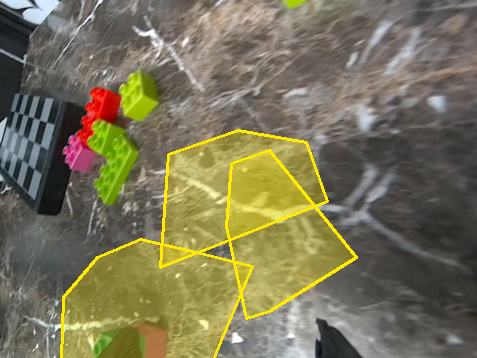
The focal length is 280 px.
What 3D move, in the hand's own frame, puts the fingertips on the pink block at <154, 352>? 0.054 meters to the left, 0.111 meters down and 0.067 meters forward
